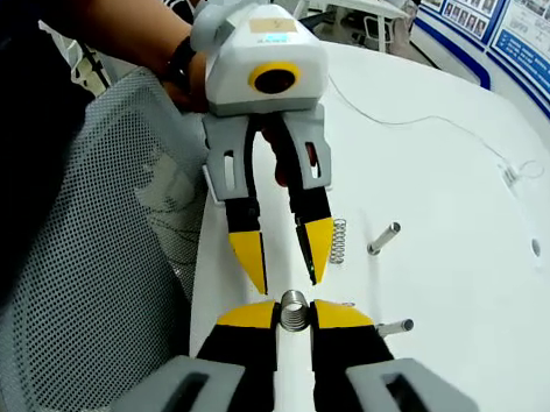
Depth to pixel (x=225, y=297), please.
approx. 23.5 cm

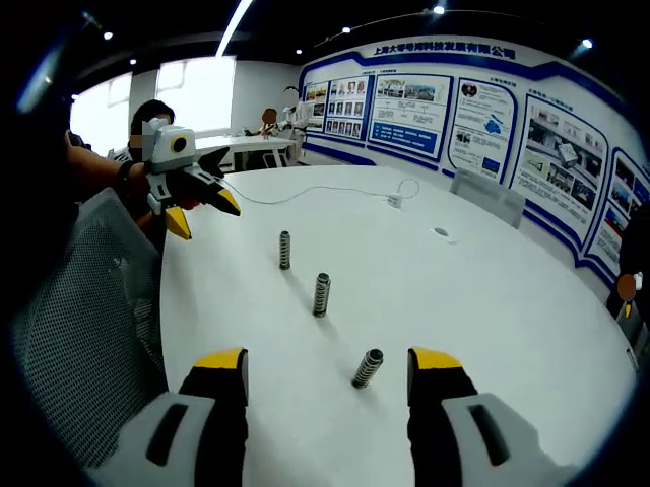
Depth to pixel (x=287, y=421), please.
approx. 13.7 cm

